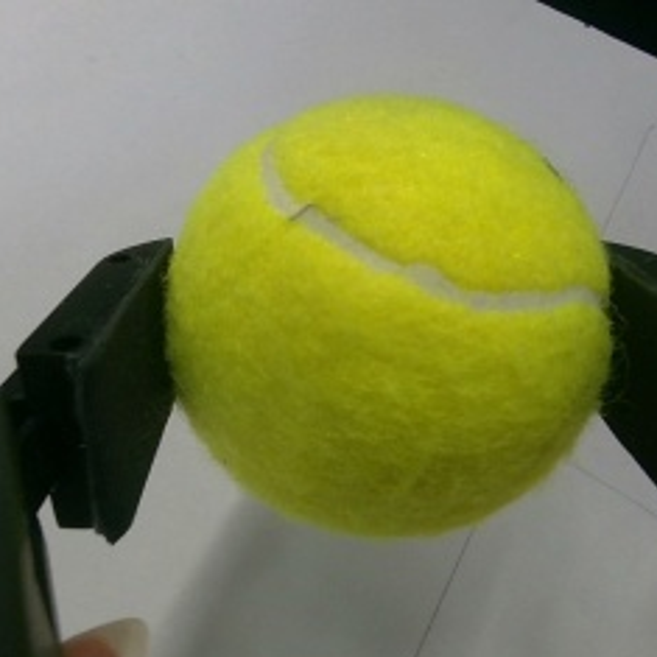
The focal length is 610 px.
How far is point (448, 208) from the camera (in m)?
0.078
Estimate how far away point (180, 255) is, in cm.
9.3
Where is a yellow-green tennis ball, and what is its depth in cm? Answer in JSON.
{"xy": [387, 278], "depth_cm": 7.5}
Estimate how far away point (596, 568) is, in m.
0.172
